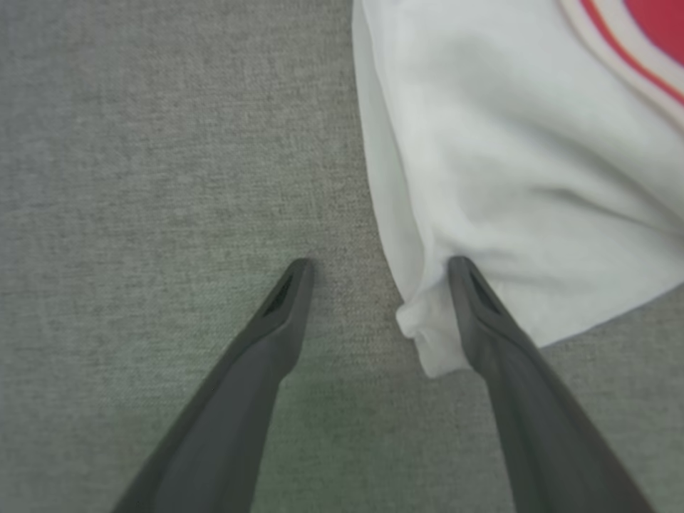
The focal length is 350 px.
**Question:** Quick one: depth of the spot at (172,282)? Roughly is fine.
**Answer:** The spot at (172,282) sits 102 mm from the camera.

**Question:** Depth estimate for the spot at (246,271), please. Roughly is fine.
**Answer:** In camera coordinates, the spot at (246,271) has a depth of 100 mm.

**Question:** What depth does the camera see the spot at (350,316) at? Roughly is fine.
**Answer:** The spot at (350,316) is at a depth of 98 mm.

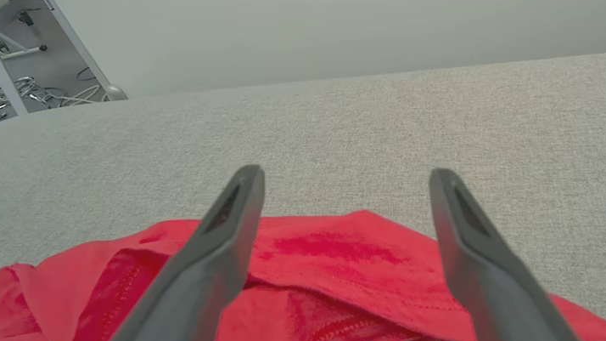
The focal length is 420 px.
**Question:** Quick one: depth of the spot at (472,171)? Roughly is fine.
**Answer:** The spot at (472,171) sits 288 mm from the camera.

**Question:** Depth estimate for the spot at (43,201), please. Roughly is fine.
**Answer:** In camera coordinates, the spot at (43,201) has a depth of 424 mm.

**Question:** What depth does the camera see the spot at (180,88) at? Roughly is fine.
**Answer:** The spot at (180,88) is at a depth of 855 mm.

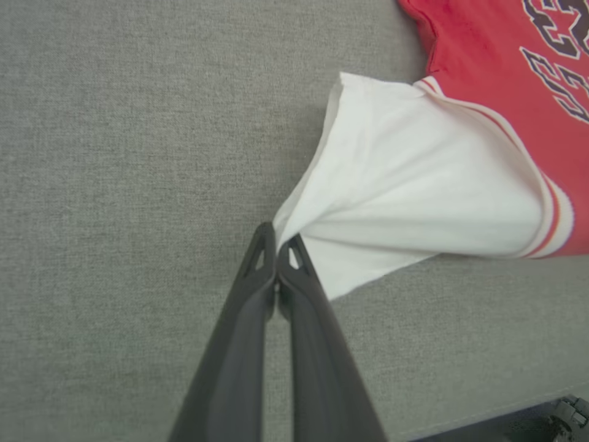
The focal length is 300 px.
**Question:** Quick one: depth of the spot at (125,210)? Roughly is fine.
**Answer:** The spot at (125,210) sits 138 mm from the camera.

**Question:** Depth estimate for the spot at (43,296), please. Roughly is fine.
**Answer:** In camera coordinates, the spot at (43,296) has a depth of 125 mm.

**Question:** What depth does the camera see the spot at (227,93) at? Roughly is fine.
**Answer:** The spot at (227,93) is at a depth of 159 mm.

